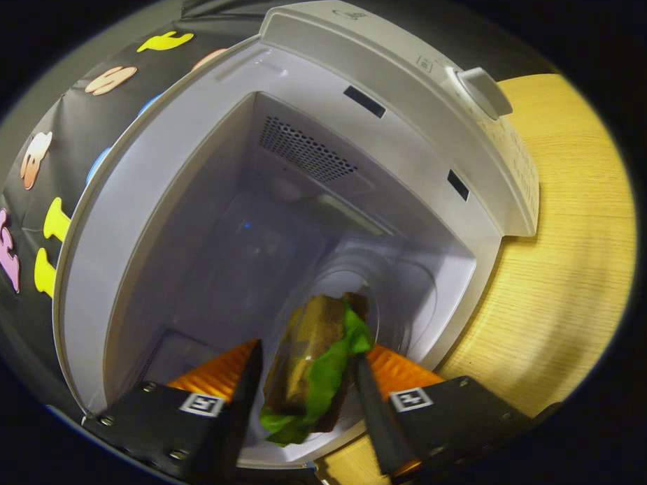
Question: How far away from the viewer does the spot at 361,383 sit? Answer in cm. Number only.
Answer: 8

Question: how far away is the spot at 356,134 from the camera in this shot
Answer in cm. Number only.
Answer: 10

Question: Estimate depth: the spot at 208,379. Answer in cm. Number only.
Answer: 7

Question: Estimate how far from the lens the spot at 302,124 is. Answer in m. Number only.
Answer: 0.10

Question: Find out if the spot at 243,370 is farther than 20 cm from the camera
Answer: no

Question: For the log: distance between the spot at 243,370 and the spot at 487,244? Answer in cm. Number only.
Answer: 19

